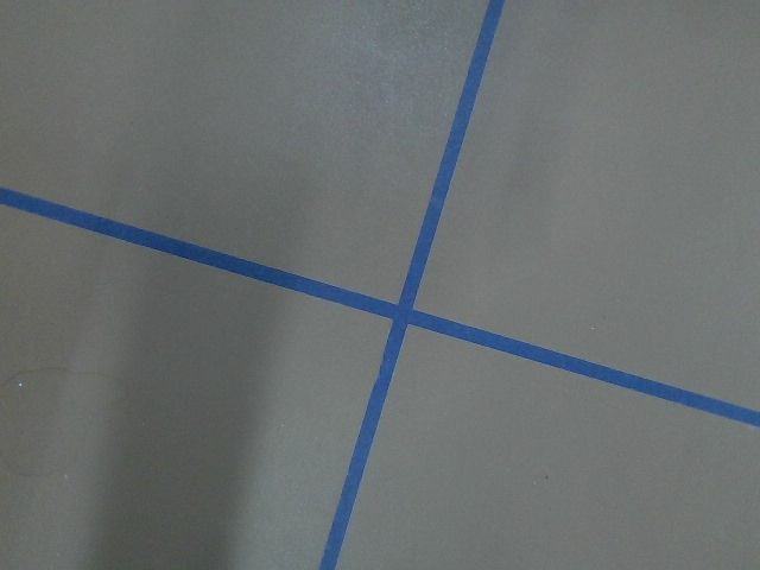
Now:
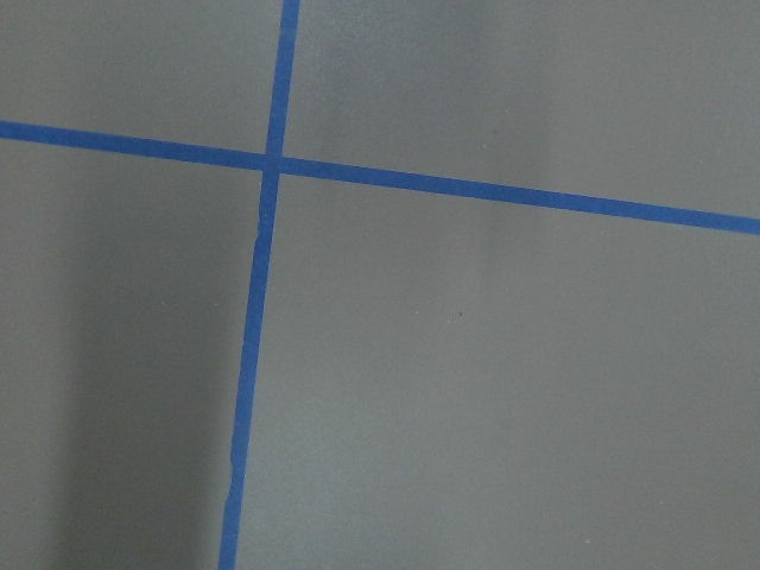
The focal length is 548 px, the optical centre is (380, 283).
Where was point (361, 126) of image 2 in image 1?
[486, 292]
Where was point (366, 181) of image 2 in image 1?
[482, 342]
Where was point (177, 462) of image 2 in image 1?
out of view
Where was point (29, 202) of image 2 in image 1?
[179, 314]
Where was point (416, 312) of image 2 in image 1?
[506, 469]
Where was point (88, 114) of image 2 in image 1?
[247, 243]
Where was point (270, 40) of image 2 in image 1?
[420, 204]
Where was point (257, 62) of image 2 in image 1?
[405, 221]
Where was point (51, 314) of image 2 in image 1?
[178, 419]
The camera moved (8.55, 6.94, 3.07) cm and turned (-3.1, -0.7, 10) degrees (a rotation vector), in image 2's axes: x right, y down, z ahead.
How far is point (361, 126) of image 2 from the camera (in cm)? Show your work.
Same point in image 1: (486, 292)
Lens distortion: small
Without the rotation = (486, 292) rotated by (3.1, 0.7, -10) degrees = (490, 243)
Disparity in x = 490 - 361 = 129 px
Pixels from centre = 490 - 380 = 110 px
Depth = (focal length * move right - pixels from centre * move ahead) / disparity = (548 * 8.55 - 110 * 3.07) / 129 = (4685.4 - 337.7) / 129 = 4347.7 / 129 = 33.7 cm
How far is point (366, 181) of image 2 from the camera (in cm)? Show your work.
Same point in image 1: (482, 342)
Lens distortion: small
Without the rotation = (482, 342) rotated by (3.1, 0.7, -10) degrees = (495, 293)
Disparity in x = 495 - 366 = 129 px
Pixels from centre = 495 - 380 = 115 px
Depth = (focal length * move right - pixels from centre * move ahead) / disparity = (548 * 8.55 - 115 * 3.07) / 129 = (4685.4 - 353.05) / 129 = 4332.35 / 129 = 33.6 cm
